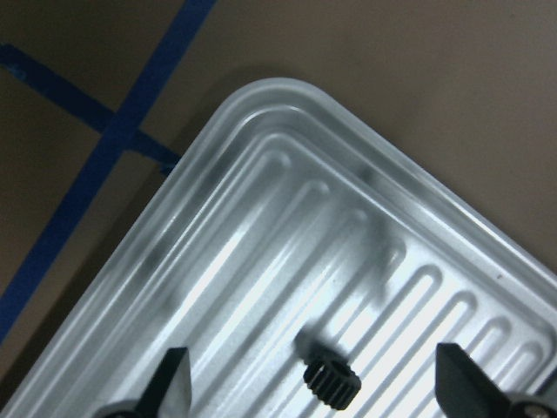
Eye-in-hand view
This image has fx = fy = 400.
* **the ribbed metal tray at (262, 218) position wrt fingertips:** 1.9cm left, 5.3cm up, 1.1cm forward
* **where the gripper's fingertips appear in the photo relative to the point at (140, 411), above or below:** above
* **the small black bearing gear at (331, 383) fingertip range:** 1.4cm
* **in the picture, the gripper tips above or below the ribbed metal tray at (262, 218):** below
